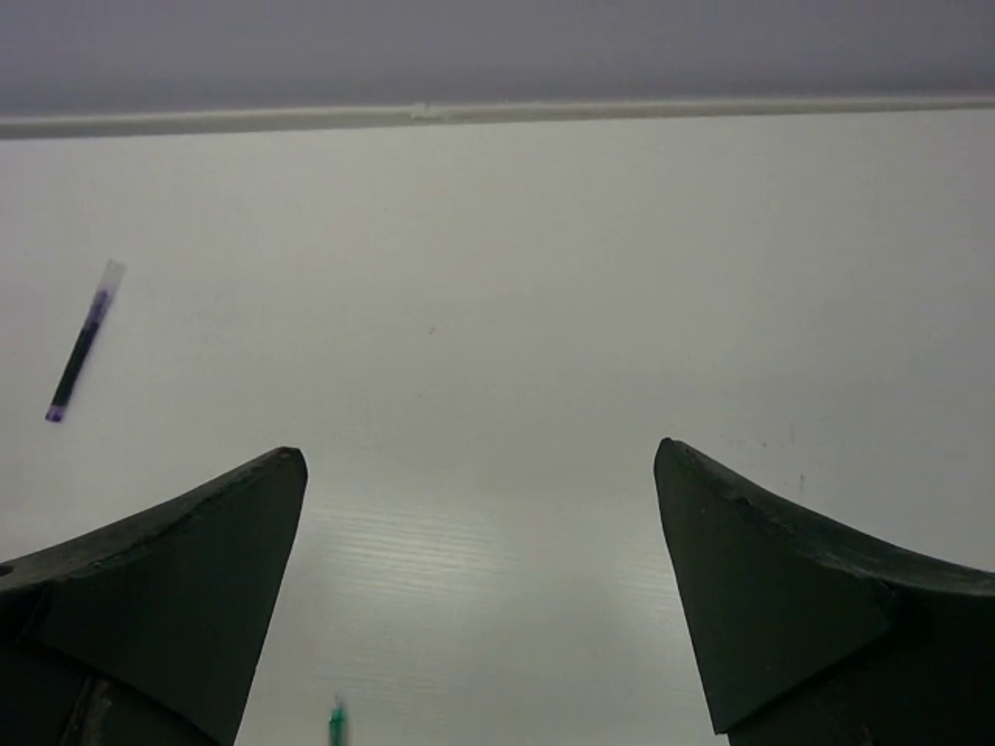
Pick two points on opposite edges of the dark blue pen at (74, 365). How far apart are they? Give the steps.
Actual span ~ 13.9 cm
Edge pixels: (52, 422), (117, 263)
Apparent span = sqrt((117 - 52)**2 + (422 - 263)**2) = 172 px
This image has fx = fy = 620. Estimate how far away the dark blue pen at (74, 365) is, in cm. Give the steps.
Distance from the camera = focal length * actual span / apparent span = 620 * 13.9 / 172 = 50.1 cm
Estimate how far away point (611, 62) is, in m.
0.476
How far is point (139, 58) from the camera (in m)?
0.525
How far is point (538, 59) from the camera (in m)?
0.480
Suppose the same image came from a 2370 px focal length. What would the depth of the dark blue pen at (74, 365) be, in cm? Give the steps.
Distance from the camera = focal length * actual span / apparent span = 2370 * 13.9 / 172 = 191.5 cm
